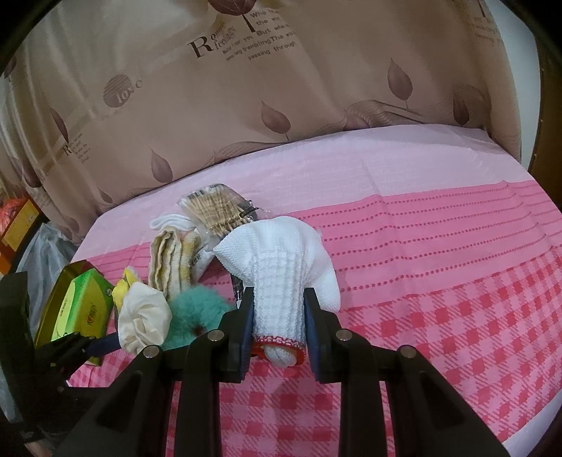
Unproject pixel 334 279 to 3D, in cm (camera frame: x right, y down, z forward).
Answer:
(3.3, 2.6, 13.0)

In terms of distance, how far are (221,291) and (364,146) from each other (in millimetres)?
314

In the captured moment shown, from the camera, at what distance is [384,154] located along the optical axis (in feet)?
0.98

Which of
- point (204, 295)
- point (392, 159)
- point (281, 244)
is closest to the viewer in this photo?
point (281, 244)

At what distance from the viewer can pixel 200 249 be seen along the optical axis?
0.21 meters

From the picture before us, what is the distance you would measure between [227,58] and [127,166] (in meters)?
0.35

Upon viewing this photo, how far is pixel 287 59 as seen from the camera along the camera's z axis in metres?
0.25

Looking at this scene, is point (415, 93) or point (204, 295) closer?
point (204, 295)

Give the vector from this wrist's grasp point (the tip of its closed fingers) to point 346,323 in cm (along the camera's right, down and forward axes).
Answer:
(5.2, 3.2, 2.9)

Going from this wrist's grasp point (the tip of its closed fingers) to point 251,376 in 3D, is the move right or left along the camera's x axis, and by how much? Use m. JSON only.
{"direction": "left", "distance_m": 0.024}

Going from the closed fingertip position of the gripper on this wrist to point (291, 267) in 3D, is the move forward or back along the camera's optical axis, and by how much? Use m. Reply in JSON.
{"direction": "back", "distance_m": 0.020}

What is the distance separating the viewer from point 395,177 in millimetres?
256

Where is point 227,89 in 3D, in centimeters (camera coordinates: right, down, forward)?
(-9.7, -27.1, 32.1)

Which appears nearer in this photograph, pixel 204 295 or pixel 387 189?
pixel 204 295

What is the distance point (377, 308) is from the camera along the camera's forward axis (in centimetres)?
15.8

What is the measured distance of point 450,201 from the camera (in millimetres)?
201

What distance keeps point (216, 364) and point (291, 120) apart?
15.82 inches

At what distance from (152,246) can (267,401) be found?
0.618 feet

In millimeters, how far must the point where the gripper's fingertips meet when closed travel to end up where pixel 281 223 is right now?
45

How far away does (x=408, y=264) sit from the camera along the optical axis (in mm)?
173

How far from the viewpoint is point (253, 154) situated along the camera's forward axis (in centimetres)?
42.0

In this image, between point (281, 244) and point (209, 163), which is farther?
point (209, 163)

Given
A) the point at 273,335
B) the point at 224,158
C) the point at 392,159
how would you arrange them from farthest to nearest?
1. the point at 224,158
2. the point at 392,159
3. the point at 273,335

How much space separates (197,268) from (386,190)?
0.784ft

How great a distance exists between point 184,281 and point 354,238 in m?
0.18

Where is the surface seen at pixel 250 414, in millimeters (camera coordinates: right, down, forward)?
(-23, 136, 125)

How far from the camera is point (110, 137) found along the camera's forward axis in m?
0.35
